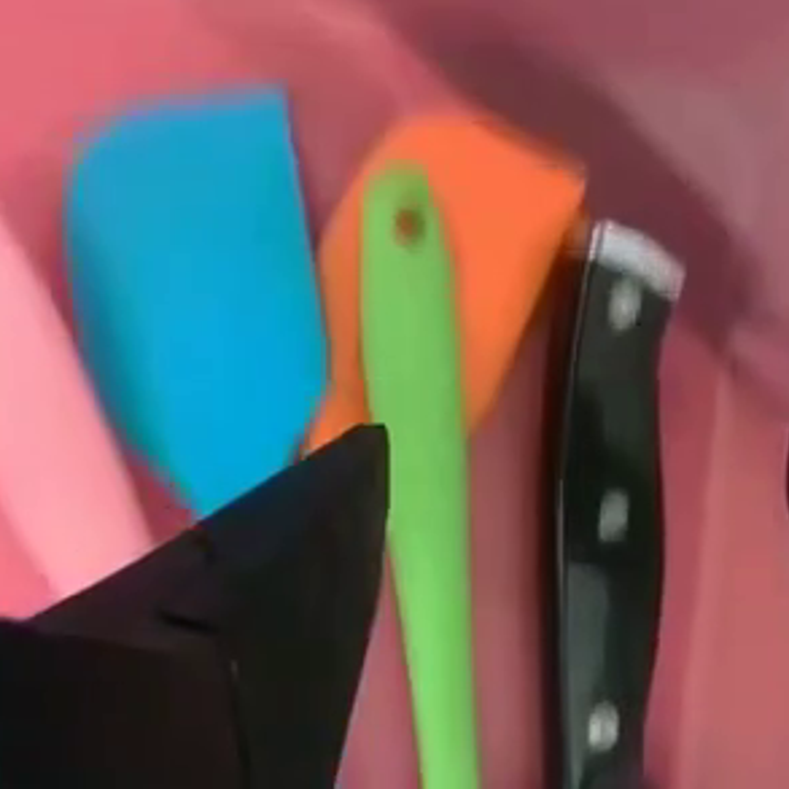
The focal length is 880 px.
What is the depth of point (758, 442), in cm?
18.1
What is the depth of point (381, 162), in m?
0.158
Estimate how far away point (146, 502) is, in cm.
14.9
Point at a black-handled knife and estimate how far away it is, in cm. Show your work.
Pixel: (596, 547)
Opposite edges: (550, 503), (661, 509)
Size in pixels = √((661 - 550)² + (509 - 503)²) = 111 px
True size ≈ 2.2 cm
Depth = focal length × true size / size in pixels = 880 × 2.2 / 111 = 17.4 cm
